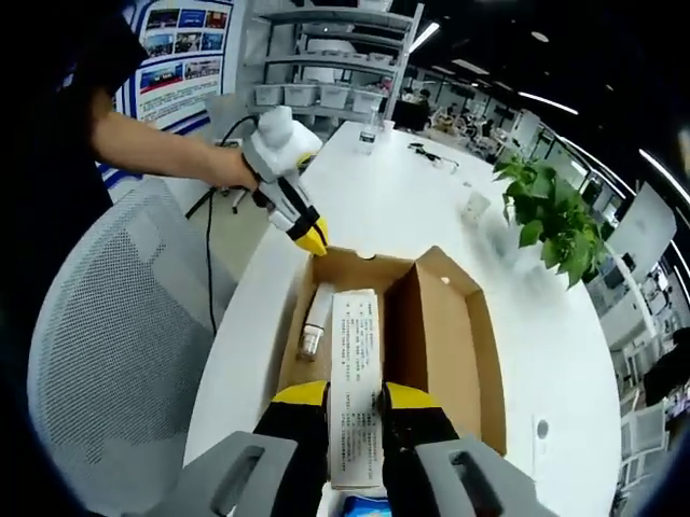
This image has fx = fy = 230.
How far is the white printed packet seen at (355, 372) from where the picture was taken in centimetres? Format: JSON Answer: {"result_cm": 11.0}
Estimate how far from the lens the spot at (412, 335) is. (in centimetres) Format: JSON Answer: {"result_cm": 28.3}
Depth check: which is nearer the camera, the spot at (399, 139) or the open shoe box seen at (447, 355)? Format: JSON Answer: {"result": "open shoe box seen at (447, 355)"}
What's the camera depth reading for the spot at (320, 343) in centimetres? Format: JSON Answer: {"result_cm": 31.5}
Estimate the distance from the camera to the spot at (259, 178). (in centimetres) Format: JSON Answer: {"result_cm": 23.5}
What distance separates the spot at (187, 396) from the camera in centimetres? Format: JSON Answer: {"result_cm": 23.4}
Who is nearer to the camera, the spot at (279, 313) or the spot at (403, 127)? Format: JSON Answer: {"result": "spot at (279, 313)"}
